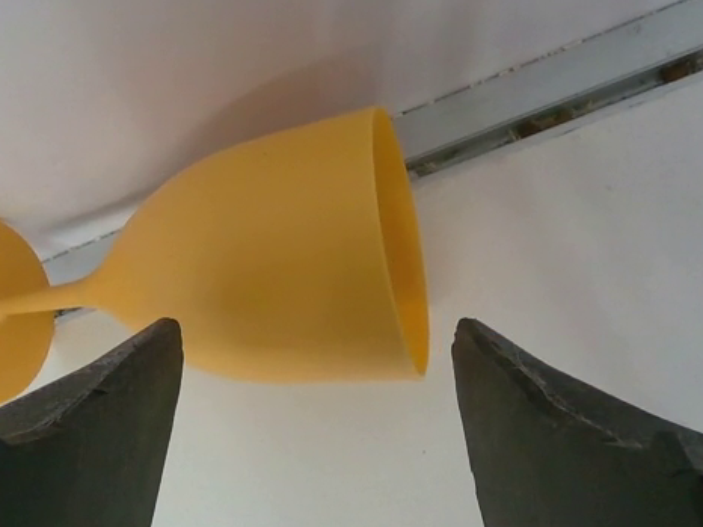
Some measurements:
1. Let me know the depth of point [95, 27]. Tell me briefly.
15.2 cm.
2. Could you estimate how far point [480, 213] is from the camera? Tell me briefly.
Around 22.7 cm.
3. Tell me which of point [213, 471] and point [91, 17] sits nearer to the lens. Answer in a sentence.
That's point [91, 17].
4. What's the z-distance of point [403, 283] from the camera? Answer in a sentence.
It's roughly 21.8 cm from the lens.
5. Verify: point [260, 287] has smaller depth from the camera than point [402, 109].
yes
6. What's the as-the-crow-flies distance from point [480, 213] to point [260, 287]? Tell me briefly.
Best guess: 10.5 cm.
